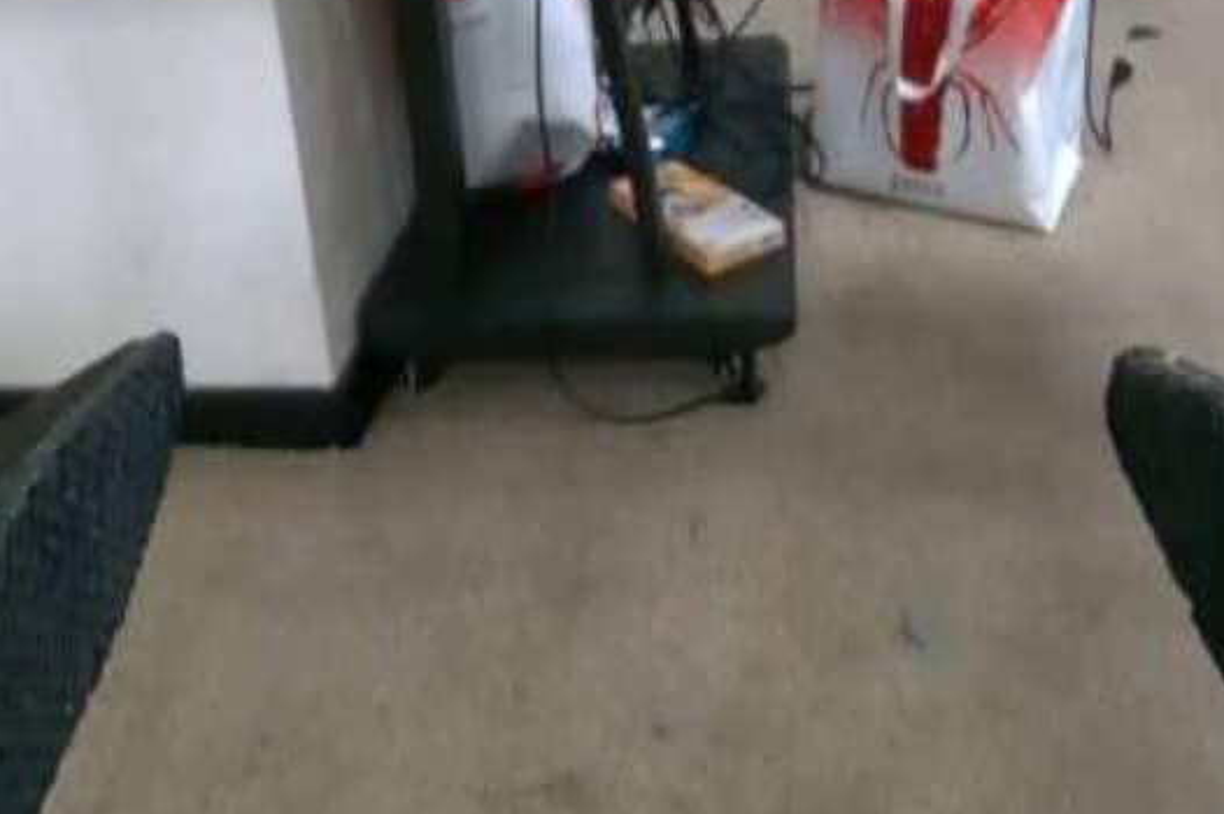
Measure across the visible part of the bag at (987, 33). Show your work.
Physical size ≈ 27.9 cm
Endpoints: (823, 24), (1088, 40)
Apparent size = sqrt((1088 - 823)^2 + (40 - 24)^2) = 265 px
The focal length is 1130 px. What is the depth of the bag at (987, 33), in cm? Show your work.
Distance from the camera = focal length * physical size / apparent size = 1130 * 27.9 / 265 = 119.0 cm
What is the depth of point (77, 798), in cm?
76.2
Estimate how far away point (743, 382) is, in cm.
104.7
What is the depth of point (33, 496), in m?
0.086
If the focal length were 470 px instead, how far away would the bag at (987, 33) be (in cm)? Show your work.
Distance from the camera = focal length * physical size / apparent size = 470 * 27.9 / 265 = 49.5 cm
